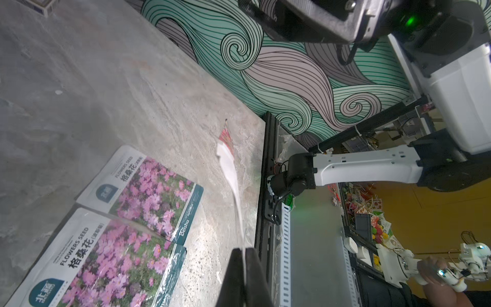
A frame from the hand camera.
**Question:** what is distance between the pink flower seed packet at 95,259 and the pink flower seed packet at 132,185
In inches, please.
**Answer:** The pink flower seed packet at 95,259 and the pink flower seed packet at 132,185 sit about 4.1 inches from each other.

